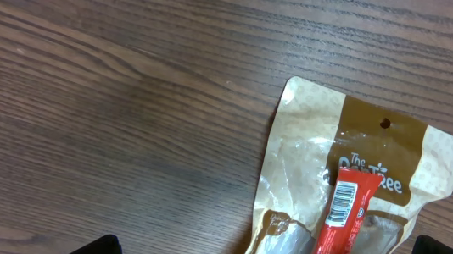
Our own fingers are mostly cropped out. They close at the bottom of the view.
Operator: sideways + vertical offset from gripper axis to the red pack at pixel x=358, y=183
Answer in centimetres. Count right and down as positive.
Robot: (6.5, 2.8)
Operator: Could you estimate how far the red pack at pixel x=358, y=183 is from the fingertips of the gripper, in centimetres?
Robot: 11.2
